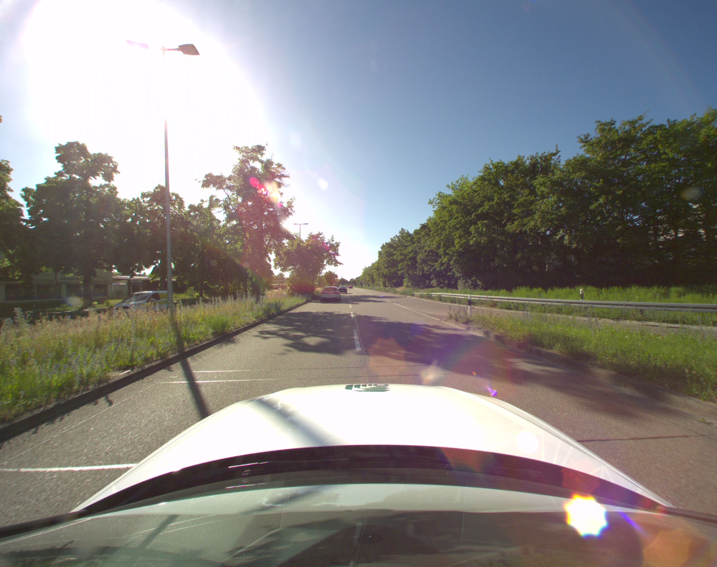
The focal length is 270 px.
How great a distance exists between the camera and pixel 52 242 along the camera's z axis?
20400 millimetres

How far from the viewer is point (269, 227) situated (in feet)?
56.0

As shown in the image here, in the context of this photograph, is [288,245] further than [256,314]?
Yes

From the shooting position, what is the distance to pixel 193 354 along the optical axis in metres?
6.04

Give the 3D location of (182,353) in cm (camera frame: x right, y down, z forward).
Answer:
(-386, 152, 572)

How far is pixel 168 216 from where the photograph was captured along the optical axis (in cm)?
979

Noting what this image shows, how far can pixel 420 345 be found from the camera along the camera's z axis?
6.61 meters

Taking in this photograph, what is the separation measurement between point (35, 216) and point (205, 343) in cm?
2887

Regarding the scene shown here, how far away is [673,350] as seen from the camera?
13.7ft

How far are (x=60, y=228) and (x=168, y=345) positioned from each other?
96.2 ft

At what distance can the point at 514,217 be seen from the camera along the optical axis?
2318 cm

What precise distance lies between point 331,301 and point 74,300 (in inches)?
1300

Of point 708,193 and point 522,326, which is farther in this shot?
point 708,193

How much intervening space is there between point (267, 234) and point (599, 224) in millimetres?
20777

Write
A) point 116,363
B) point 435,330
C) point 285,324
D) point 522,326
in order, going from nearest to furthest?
1. point 116,363
2. point 522,326
3. point 435,330
4. point 285,324

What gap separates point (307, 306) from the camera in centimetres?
1920

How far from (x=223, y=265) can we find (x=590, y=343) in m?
48.7

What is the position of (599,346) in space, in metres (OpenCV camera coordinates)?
(4.30, 1.16, 4.88)

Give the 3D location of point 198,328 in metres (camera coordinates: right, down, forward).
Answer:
(-4.60, 1.28, 7.49)

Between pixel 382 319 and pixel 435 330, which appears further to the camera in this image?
pixel 382 319

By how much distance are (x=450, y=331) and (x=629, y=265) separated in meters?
20.3

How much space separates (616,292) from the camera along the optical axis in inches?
637

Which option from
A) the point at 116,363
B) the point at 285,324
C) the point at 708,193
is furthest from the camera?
the point at 708,193
